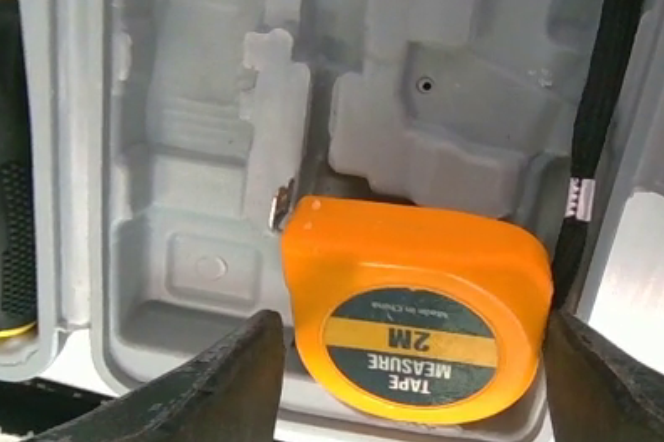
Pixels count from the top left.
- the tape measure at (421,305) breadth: 5.6 centimetres
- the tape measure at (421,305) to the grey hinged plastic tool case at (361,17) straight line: 6.6 centimetres
